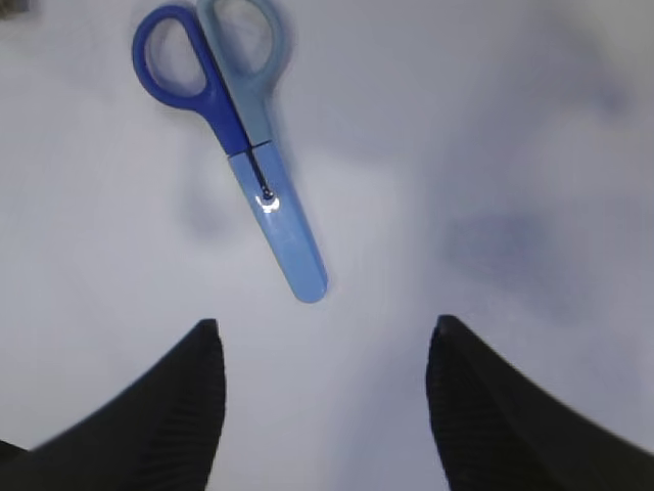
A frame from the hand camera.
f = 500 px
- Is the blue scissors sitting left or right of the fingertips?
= left
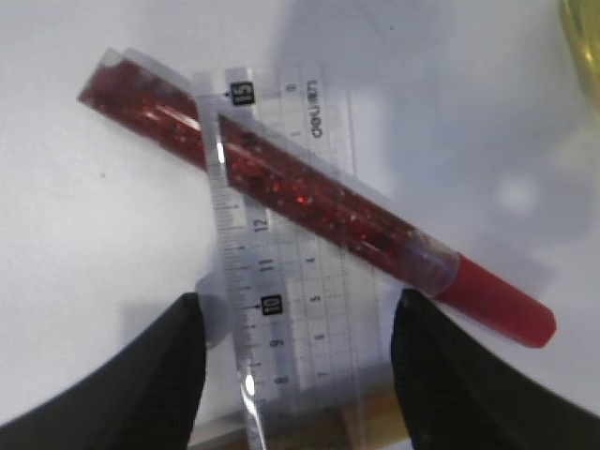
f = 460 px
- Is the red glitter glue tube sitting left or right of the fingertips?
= left
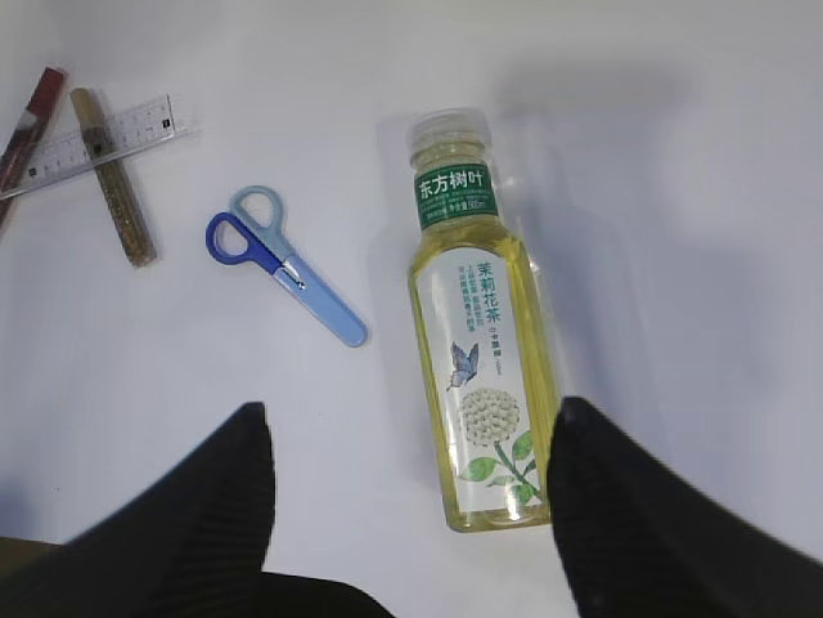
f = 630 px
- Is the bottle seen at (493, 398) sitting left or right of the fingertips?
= right
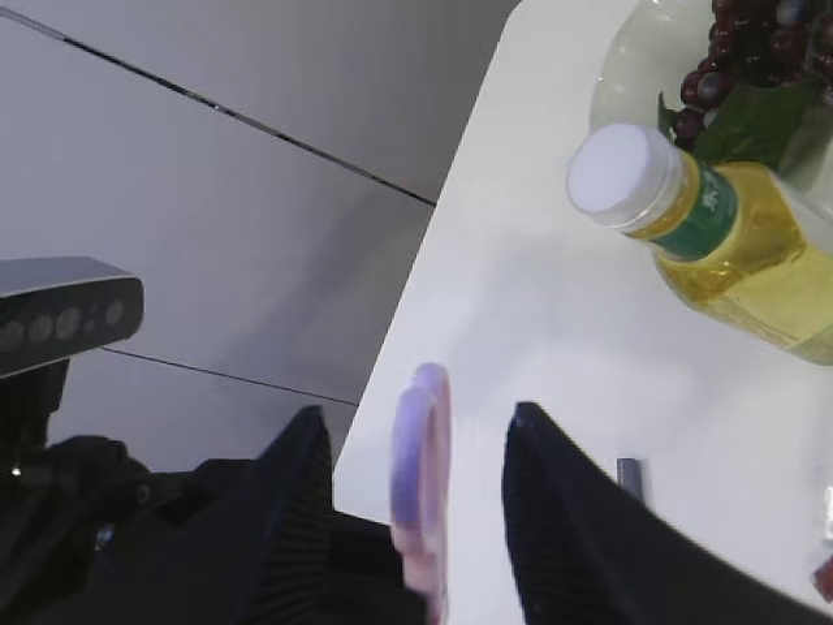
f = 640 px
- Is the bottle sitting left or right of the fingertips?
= right
